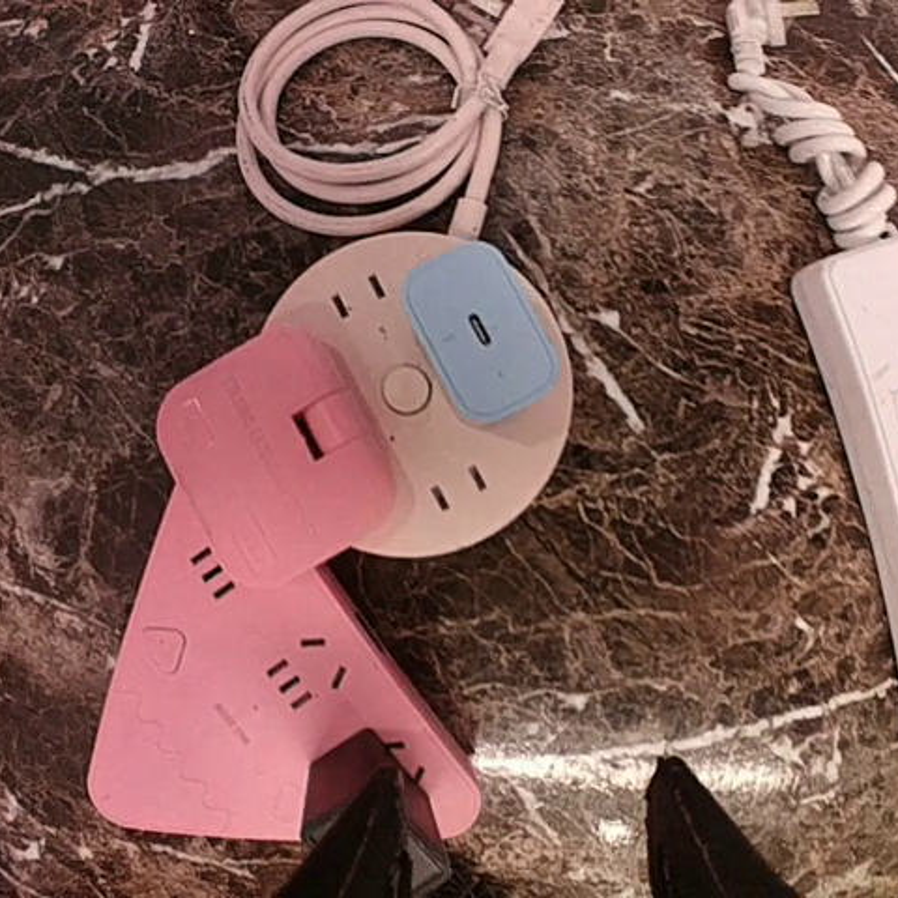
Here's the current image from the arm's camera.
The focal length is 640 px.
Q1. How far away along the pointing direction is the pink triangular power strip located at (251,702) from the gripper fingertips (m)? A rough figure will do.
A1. About 0.07 m

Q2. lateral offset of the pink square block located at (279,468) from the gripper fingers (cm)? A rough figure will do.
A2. Left: 7 cm

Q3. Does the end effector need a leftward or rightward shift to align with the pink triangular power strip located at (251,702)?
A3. Left

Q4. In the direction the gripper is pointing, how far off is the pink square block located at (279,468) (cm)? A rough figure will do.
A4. About 9 cm

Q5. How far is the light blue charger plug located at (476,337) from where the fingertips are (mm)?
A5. About 100 mm

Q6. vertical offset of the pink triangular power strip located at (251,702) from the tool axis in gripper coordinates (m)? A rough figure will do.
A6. Down: 0.06 m

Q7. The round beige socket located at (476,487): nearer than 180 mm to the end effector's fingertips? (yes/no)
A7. Yes

